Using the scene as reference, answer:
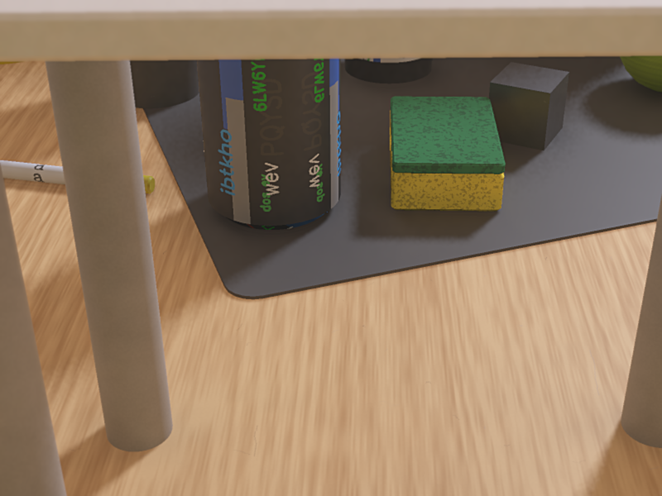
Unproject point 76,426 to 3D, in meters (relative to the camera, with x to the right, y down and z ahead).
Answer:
(-0.098, 0.069, 0.390)

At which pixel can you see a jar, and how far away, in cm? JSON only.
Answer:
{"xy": [271, 139], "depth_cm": 48.1}

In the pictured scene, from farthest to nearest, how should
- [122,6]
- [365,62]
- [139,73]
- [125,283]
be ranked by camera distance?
1. [365,62]
2. [139,73]
3. [125,283]
4. [122,6]

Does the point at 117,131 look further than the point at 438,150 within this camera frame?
No

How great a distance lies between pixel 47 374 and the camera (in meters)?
0.417

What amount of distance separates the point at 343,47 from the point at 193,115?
488 mm

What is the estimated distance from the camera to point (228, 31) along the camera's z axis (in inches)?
6.25

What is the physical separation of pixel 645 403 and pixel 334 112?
0.687 ft

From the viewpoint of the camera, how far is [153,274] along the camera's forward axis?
13.81 inches

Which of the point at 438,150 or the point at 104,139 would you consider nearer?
the point at 104,139

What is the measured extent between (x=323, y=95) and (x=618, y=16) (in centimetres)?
33.1

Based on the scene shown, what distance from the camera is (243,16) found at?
158 mm

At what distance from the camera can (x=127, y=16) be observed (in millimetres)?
158

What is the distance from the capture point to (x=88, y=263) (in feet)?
1.104

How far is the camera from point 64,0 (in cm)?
16.3

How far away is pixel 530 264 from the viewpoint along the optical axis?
0.486 m

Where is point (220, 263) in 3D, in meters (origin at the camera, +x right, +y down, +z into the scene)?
(-0.053, 0.007, 0.487)

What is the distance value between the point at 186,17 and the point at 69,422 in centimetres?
26.8
